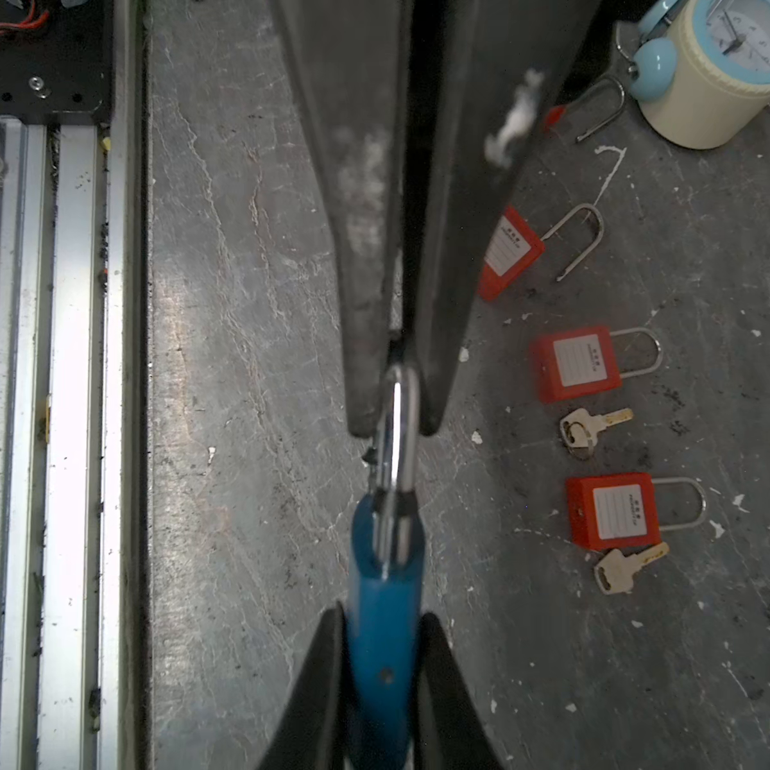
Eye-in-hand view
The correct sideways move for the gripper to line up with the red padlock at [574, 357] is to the right.
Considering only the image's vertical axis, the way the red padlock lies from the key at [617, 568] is up.
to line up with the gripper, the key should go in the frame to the left.
